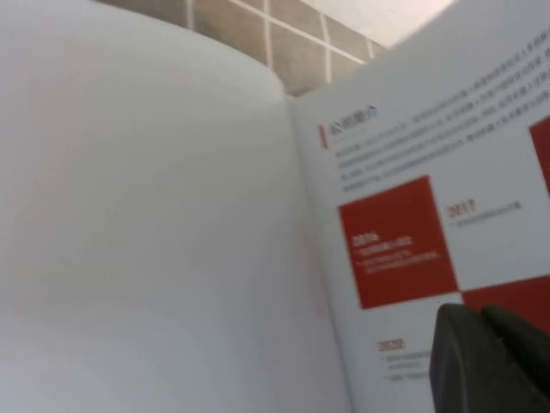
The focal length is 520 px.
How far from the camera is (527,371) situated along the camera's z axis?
8.6 centimetres

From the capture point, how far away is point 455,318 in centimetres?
10.2

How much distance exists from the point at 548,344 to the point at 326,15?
1.029 ft

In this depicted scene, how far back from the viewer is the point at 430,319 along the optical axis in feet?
0.723

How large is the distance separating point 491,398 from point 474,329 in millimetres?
24

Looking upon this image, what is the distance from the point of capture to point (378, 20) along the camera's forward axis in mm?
357

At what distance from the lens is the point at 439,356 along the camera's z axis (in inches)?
4.28

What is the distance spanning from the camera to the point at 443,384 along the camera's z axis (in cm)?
10.5

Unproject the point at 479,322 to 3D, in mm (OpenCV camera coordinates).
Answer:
(40, 21, 101)

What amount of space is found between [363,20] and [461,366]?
12.58 inches

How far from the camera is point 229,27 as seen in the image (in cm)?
29.1

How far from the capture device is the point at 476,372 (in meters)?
0.082

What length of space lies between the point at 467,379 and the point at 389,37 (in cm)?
33.4

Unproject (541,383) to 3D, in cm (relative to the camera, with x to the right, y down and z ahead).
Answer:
(4.3, 2.7, 8.4)

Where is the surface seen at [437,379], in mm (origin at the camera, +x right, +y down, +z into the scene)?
(35, 35, 110)

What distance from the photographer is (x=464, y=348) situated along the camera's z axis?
9.0cm
